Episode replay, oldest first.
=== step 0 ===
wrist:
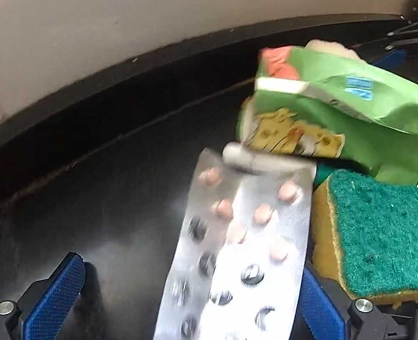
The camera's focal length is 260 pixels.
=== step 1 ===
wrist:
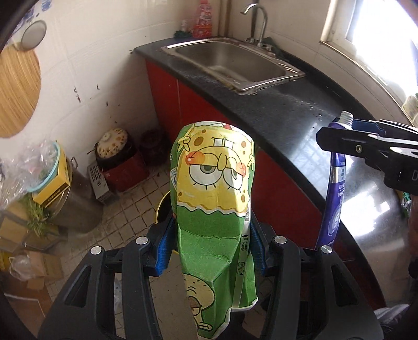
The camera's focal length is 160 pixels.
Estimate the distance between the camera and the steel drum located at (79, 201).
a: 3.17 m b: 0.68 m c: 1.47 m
b
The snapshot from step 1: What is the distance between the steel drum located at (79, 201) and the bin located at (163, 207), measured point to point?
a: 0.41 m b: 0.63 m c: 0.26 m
b
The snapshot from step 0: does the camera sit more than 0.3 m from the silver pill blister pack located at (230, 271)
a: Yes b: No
b
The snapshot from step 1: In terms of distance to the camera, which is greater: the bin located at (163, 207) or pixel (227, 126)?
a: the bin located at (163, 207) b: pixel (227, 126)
a
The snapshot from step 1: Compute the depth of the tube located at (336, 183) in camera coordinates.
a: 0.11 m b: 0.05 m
a
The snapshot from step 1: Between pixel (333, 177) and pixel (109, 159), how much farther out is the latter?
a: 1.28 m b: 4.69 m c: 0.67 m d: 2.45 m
c
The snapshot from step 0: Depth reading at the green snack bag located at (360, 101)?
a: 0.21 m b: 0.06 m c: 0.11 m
c
